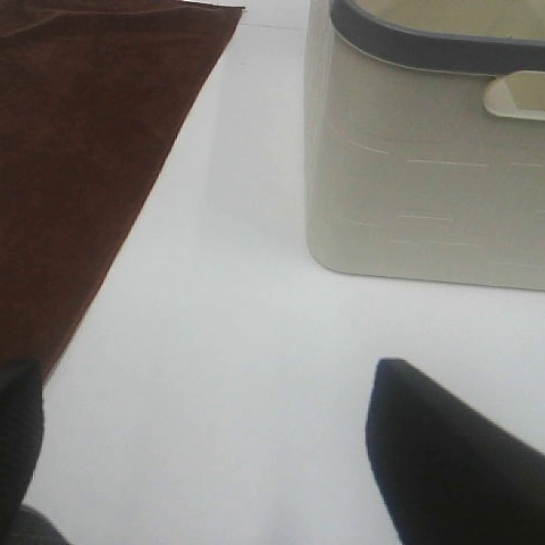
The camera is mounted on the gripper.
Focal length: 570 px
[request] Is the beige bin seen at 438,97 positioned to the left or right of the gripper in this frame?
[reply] right
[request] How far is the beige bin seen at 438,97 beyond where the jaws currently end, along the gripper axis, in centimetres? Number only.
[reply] 19.8
